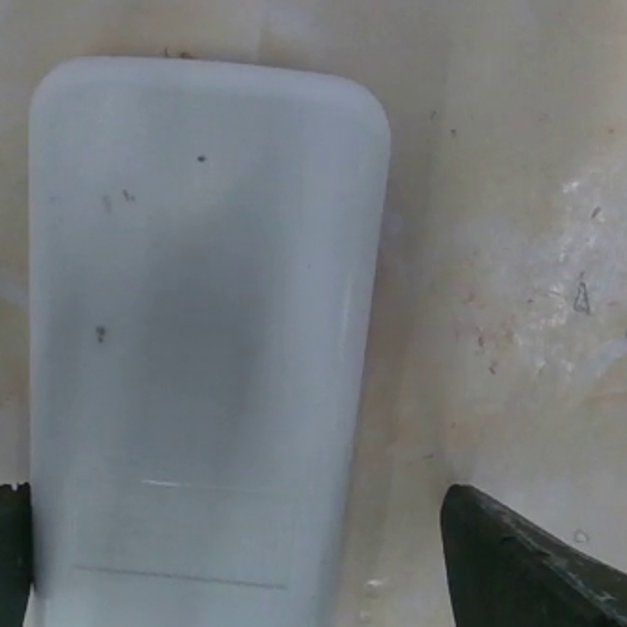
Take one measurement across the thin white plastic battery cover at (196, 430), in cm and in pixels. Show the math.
True size: about 5.3 cm
Edge pixels: (33, 414), (350, 446)
Size in the image = sqrt((350 - 33)^2 + (446 - 414)^2) = 319 px
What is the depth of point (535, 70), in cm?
12.7
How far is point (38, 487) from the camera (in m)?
0.139
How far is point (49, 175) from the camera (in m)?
0.123
